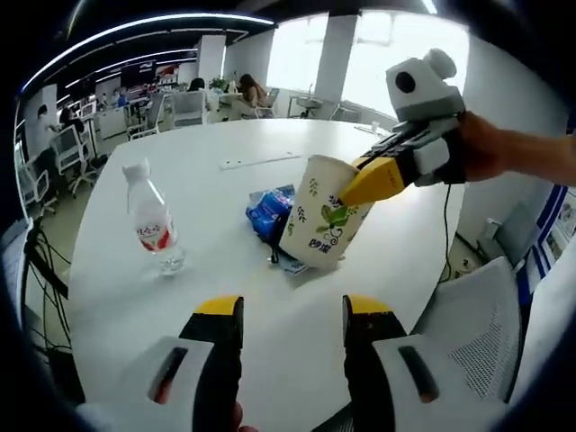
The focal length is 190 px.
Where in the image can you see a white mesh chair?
(486, 315)

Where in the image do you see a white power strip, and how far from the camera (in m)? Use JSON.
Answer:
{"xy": [261, 162], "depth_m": 0.570}

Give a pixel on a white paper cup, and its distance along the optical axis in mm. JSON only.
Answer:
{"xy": [322, 225], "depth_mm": 137}

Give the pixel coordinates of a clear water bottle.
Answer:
(153, 220)

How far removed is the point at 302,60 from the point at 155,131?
3.12m

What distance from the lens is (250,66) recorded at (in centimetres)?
400.9

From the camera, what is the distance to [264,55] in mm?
3531

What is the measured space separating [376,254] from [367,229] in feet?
0.23

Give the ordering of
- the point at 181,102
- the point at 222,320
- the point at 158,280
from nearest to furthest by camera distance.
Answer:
1. the point at 222,320
2. the point at 158,280
3. the point at 181,102

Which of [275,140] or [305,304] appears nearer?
[305,304]

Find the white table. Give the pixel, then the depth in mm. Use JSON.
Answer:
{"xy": [225, 271], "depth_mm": 264}

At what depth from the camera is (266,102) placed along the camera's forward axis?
8.418 ft

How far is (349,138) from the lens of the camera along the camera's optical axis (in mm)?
1047

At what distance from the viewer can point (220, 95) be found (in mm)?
2681

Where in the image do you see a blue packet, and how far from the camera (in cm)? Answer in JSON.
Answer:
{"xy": [271, 211], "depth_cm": 35.1}

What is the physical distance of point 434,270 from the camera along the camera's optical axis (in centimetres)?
31.8

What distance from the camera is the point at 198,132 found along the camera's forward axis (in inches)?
29.99

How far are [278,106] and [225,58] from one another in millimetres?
3717

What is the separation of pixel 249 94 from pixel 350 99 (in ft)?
5.16

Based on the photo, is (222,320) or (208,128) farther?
(208,128)

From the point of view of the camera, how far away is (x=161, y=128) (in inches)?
108.55

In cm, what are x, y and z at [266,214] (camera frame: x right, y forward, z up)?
(-4.9, 34.6, -0.1)

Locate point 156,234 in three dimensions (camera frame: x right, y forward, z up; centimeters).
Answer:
(-16.2, 17.9, -2.4)
